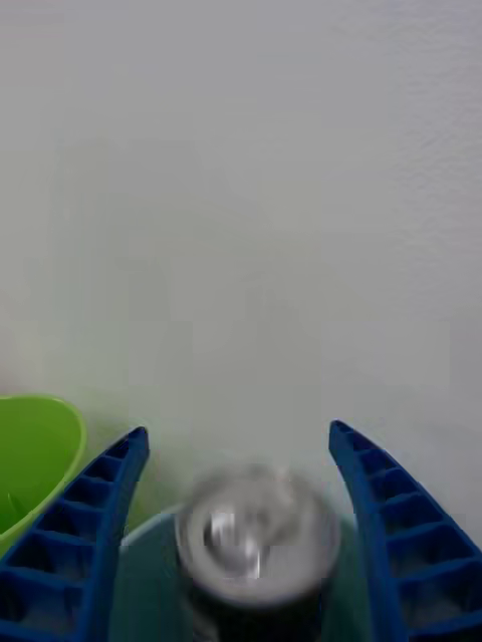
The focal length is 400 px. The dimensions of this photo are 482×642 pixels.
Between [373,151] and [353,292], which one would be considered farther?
[353,292]

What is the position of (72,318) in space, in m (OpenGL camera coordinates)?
(-0.135, 0.005, -0.323)

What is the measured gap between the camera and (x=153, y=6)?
0.622ft

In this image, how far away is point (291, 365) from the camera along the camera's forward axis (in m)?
0.24

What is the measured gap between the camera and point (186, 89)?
0.20 metres

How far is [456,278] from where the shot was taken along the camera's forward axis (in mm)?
176

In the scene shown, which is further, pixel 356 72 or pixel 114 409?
pixel 114 409

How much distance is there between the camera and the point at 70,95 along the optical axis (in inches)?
9.16

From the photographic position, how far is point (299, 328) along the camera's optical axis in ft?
0.74

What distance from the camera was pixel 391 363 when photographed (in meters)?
0.21

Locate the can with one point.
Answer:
[256, 542]

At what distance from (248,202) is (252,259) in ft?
0.10

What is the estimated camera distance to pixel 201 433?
1.009ft

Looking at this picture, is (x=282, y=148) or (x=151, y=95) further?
(x=151, y=95)

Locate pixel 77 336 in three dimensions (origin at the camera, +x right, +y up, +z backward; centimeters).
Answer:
(-13.3, -1.0, -33.0)

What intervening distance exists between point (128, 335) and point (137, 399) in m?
0.06

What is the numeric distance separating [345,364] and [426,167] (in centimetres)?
10.7

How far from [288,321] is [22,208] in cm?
22.1
